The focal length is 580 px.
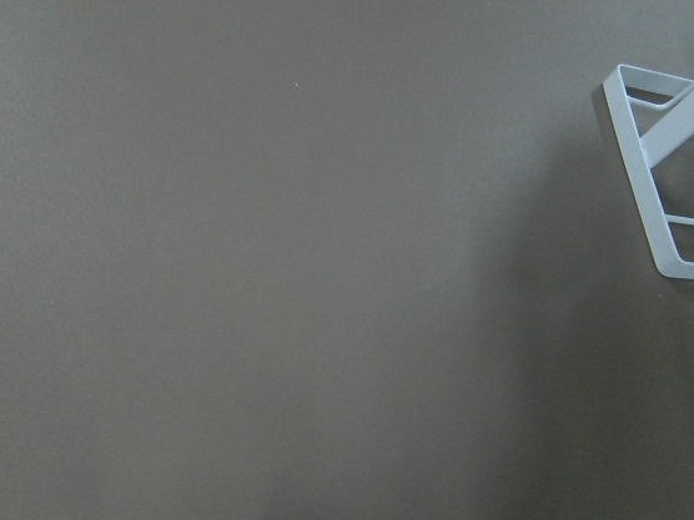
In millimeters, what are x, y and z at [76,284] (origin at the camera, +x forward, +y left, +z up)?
(215, 99, -9)

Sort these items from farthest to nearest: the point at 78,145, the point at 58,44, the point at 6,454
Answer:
the point at 58,44 > the point at 78,145 > the point at 6,454

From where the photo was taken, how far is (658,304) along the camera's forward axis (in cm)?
28.0

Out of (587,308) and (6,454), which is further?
(587,308)

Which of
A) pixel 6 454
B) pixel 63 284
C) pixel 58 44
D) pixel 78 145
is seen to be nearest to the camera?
pixel 6 454

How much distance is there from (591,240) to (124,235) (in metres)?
0.217

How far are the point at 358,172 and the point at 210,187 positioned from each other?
0.224 ft

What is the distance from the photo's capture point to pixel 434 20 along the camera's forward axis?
33.3 cm

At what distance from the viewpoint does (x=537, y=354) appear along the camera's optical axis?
250 mm

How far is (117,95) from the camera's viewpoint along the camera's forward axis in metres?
0.257

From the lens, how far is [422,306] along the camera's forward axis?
24.7 cm

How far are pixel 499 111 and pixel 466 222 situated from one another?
0.078 metres

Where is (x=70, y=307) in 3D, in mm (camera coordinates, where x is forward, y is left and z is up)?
(211, 100, -17)

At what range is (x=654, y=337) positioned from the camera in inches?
10.65

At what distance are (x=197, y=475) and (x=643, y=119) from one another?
310 millimetres

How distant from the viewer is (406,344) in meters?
0.237

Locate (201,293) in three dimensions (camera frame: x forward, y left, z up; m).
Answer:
(0.225, 0.056, -0.013)

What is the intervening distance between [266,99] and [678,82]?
0.252 metres

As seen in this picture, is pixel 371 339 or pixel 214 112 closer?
pixel 371 339

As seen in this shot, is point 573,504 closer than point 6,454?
No

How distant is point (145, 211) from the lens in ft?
0.772

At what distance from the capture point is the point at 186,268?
0.228 m

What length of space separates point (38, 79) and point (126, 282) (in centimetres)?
10.3
